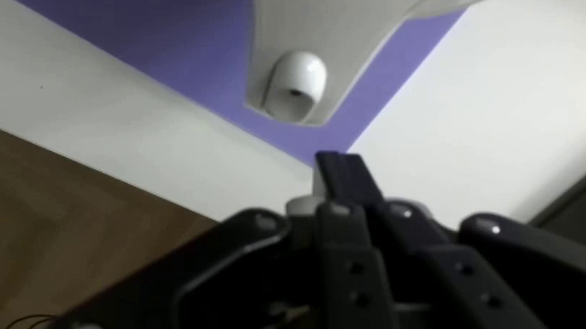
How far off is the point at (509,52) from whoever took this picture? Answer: Its depth is about 33.7 centimeters.
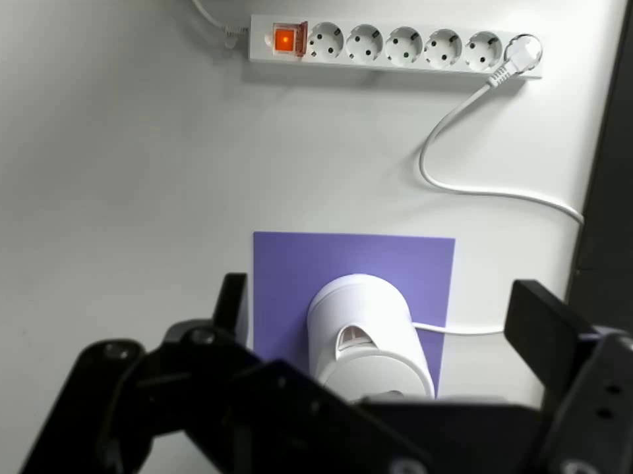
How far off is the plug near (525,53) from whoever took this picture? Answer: Its depth is about 52.5 centimeters.
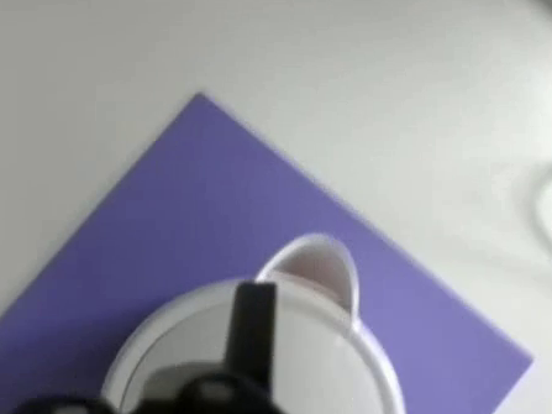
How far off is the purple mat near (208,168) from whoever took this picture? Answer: Its depth is about 54.3 centimeters.
